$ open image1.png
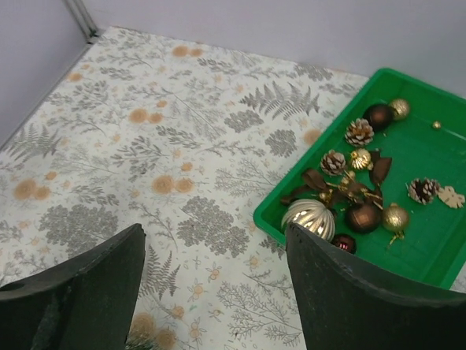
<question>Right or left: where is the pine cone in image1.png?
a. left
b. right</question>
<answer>b</answer>
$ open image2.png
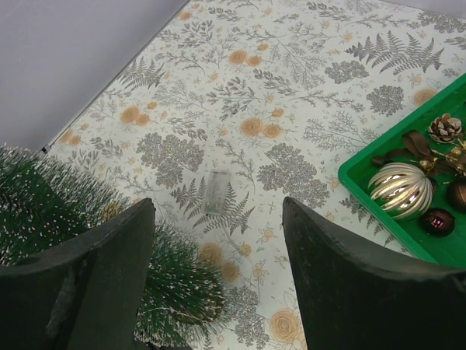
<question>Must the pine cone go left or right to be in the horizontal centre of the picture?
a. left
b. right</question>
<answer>a</answer>
